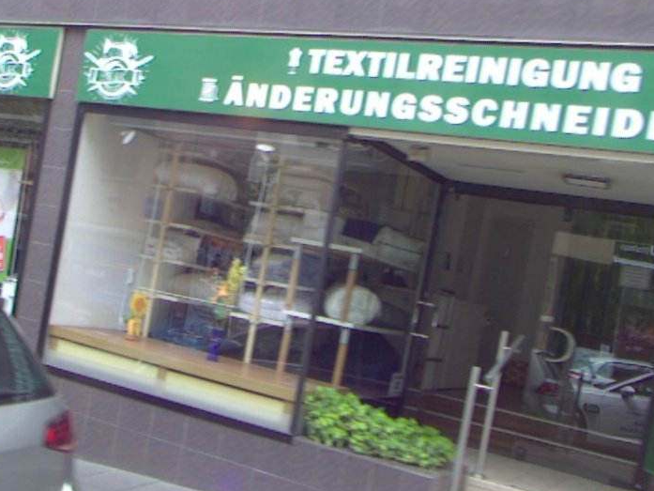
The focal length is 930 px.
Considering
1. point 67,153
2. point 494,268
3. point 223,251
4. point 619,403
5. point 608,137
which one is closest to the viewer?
point 608,137

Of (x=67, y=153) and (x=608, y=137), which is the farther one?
(x=67, y=153)

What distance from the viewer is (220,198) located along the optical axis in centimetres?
835

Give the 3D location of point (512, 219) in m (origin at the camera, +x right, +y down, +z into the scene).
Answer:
(2.56, -0.33, 13.60)

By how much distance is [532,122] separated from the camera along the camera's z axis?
19.1 ft

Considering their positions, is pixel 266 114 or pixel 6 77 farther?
pixel 6 77

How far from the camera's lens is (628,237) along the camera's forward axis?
39.2ft

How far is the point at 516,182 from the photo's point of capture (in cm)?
767

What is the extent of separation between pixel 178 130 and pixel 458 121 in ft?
7.19

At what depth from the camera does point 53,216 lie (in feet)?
24.0

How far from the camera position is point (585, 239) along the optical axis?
12.2 m

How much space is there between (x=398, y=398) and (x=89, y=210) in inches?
122

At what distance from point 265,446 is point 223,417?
14.6 inches

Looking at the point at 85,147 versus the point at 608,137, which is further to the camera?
the point at 85,147

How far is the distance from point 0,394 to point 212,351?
5.45 meters

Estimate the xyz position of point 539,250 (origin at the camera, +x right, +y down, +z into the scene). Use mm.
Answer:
(2932, 91, 13565)

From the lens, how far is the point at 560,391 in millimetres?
11922

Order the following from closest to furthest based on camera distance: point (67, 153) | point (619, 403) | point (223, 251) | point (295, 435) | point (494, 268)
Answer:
1. point (295, 435)
2. point (67, 153)
3. point (223, 251)
4. point (619, 403)
5. point (494, 268)

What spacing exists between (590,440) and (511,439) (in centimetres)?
68

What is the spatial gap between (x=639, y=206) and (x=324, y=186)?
97.4 inches

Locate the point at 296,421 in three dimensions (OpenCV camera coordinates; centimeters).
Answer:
(-21, 115, 629)

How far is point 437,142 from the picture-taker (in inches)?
242

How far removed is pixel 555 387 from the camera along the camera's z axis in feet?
40.1
